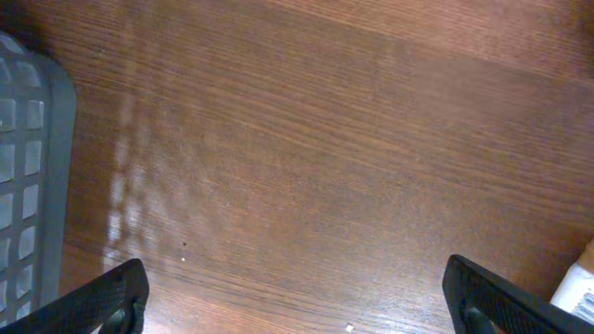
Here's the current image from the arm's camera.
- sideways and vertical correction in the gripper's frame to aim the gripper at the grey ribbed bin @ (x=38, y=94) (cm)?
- 19.6 cm to the left and 2.3 cm up
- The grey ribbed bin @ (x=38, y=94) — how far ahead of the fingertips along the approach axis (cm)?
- 15.5 cm
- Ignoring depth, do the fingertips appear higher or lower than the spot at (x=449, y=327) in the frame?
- higher
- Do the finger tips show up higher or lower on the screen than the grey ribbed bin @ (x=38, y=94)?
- lower
